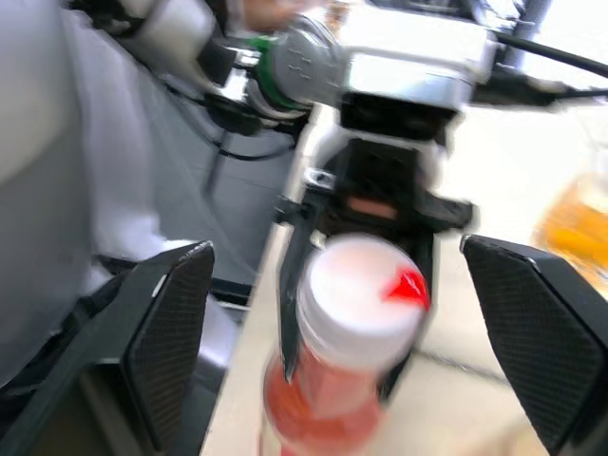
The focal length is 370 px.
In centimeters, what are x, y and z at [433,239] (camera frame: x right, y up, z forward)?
(5.7, -0.6, 16.3)

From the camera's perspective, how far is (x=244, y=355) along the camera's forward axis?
27.3 cm

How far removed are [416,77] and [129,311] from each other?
0.346 feet

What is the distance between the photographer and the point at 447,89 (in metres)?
0.118

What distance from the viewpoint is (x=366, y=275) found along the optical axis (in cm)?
9.9

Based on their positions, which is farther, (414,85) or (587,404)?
(414,85)

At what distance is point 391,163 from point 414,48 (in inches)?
1.82

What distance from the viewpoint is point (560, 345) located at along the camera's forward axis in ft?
0.212

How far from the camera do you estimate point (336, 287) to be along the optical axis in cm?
9.5

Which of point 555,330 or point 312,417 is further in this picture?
point 312,417

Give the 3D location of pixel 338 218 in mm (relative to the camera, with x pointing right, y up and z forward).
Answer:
(15, 3, 163)

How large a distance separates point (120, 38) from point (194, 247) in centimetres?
25.3

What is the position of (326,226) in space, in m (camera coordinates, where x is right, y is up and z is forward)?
(0.010, -0.001, 0.165)

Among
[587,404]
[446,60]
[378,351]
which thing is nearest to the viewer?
[587,404]

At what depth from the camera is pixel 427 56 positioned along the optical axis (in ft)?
0.387

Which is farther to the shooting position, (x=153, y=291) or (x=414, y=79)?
(x=414, y=79)

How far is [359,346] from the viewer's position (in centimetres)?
9.0

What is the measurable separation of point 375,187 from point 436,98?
45 mm

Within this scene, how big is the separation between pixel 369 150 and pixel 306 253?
49 millimetres

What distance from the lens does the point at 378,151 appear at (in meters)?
0.153

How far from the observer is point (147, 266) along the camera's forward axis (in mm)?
78

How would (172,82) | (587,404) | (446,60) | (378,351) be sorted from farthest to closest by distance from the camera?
(172,82), (446,60), (378,351), (587,404)
